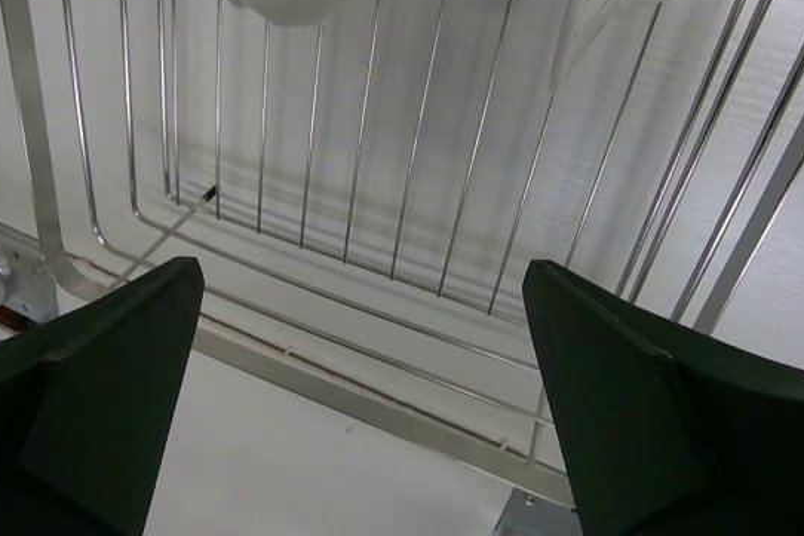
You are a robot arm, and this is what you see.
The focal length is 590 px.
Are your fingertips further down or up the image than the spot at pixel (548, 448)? up
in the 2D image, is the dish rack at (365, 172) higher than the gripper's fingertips yes
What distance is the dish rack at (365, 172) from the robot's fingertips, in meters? 0.196 meters
